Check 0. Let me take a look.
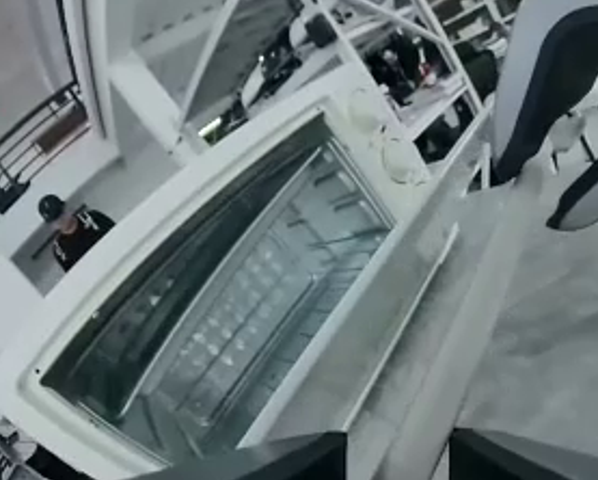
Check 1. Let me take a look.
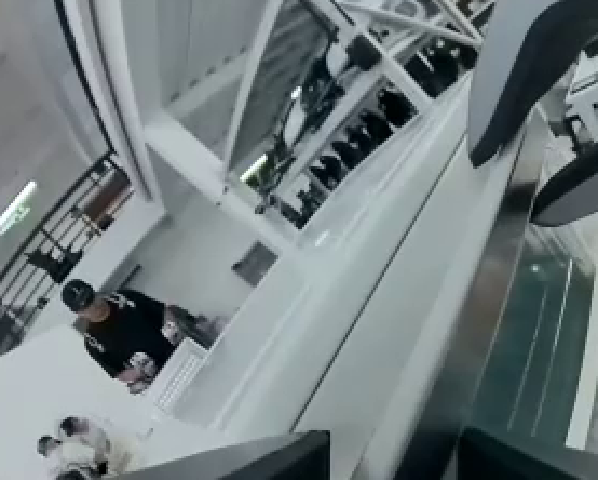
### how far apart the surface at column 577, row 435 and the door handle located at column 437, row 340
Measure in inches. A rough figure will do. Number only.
9

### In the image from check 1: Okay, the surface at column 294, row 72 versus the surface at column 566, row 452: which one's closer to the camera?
surface at column 566, row 452

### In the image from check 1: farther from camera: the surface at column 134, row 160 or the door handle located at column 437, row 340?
surface at column 134, row 160

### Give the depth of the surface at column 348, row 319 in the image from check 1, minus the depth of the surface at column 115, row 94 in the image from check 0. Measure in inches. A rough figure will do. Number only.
-115

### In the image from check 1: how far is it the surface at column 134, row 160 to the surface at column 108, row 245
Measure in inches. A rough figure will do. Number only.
64

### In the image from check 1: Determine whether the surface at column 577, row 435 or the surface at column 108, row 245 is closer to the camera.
surface at column 577, row 435

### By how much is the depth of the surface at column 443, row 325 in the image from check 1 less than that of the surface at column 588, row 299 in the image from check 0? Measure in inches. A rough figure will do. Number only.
4

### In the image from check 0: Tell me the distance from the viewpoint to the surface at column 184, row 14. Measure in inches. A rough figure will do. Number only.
120

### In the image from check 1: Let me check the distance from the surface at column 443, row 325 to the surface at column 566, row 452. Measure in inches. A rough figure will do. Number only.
2

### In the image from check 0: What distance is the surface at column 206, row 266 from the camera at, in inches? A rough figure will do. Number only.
11

